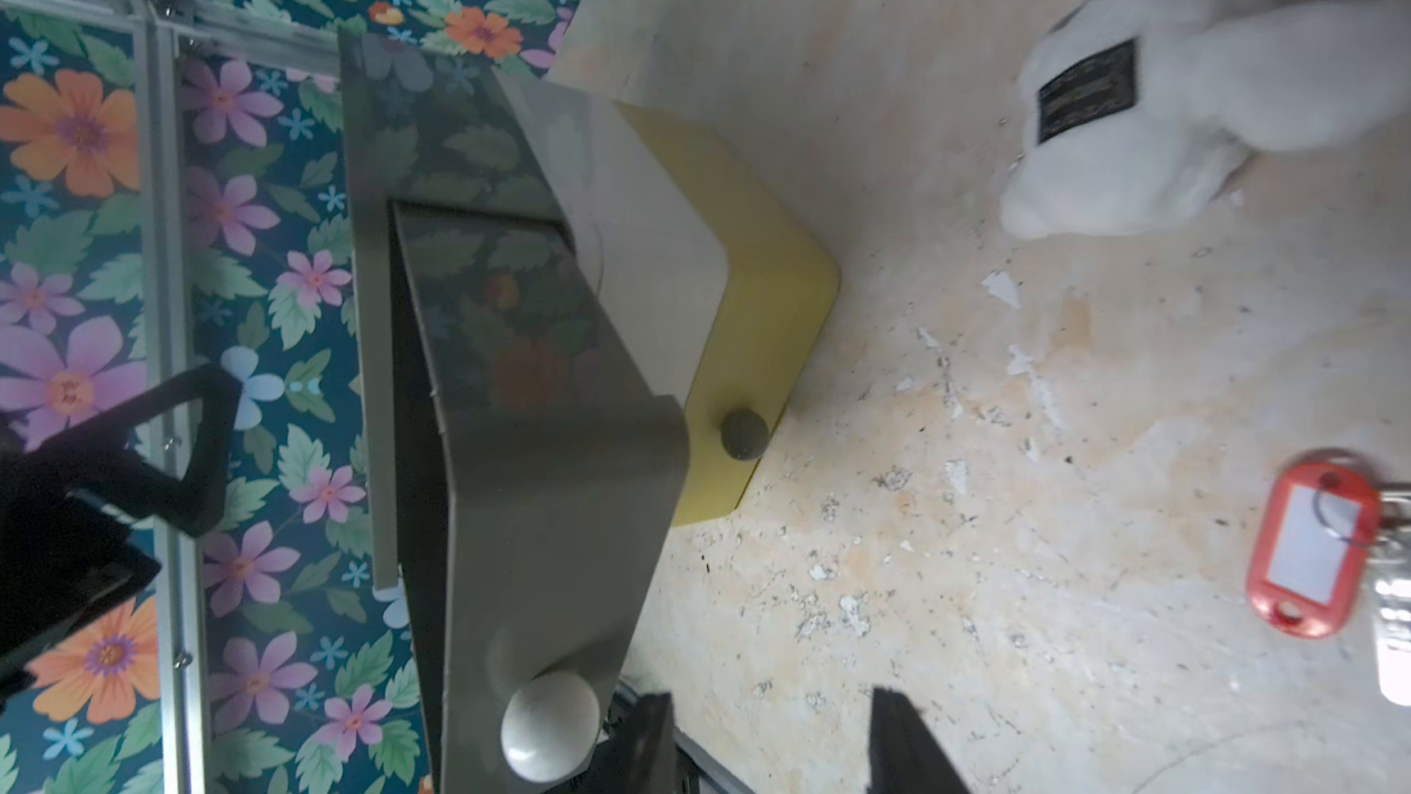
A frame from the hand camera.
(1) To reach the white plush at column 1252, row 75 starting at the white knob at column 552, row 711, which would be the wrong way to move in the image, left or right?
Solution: left
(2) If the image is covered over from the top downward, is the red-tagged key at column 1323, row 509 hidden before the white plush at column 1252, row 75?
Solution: no
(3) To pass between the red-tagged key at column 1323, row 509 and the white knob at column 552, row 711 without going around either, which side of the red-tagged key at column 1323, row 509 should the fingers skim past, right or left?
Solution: left
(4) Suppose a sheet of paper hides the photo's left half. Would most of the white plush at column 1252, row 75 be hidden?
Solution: no
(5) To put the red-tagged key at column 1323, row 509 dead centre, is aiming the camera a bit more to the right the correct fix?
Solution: yes
